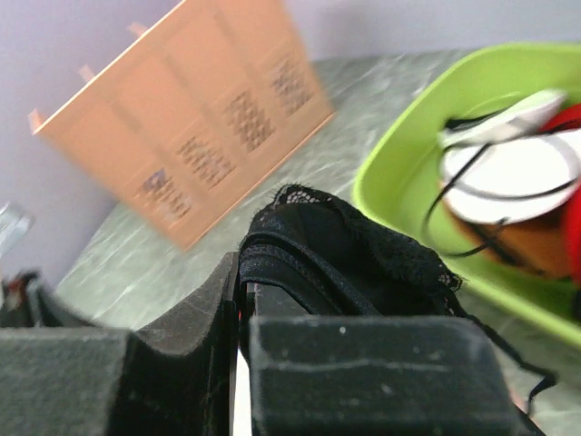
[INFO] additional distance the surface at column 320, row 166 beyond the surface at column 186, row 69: 12cm.
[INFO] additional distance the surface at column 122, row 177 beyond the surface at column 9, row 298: 22cm.
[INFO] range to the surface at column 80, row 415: 3cm.
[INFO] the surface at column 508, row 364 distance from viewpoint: 36cm.
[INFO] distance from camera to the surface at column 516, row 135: 41cm.
